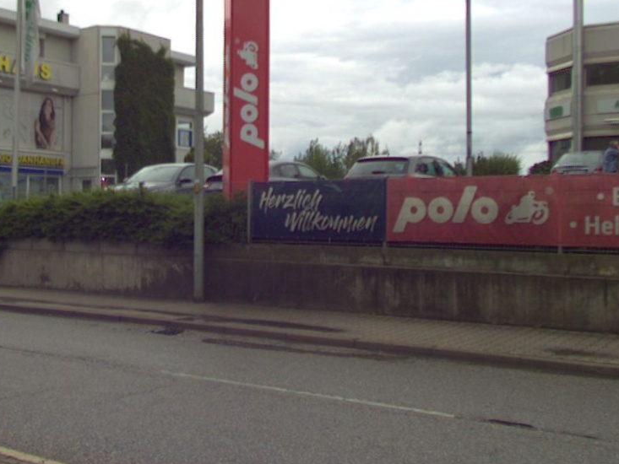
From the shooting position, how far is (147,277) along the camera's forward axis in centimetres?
1550

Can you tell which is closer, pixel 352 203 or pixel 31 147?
pixel 352 203

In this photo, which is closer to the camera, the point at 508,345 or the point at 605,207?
the point at 508,345

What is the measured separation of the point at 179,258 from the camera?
15161mm

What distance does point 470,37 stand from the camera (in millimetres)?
13540

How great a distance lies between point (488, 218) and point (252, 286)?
13.2ft

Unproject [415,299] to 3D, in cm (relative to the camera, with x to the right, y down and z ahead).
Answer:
(148, 96, 1294)

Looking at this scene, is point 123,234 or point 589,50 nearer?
point 123,234

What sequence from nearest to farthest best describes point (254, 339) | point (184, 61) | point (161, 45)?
point (254, 339) → point (161, 45) → point (184, 61)

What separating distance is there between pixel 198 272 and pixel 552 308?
5.71m

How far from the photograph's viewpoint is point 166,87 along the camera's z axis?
2042 inches

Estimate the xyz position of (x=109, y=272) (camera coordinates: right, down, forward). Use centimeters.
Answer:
(-389, 77, 1597)

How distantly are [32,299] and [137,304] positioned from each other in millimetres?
2401

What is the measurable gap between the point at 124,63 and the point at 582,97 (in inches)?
1005

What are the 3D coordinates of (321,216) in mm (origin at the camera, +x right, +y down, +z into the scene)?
(143, -246, 13920)

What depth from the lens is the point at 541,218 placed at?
12254 millimetres

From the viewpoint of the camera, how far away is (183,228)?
14963 millimetres

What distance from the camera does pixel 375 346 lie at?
1081cm

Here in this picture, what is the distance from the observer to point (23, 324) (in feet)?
39.5

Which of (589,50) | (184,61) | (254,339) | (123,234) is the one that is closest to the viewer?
(254,339)

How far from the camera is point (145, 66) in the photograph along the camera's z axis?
50.0 metres

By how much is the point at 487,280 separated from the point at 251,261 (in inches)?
154

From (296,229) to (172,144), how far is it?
128 feet
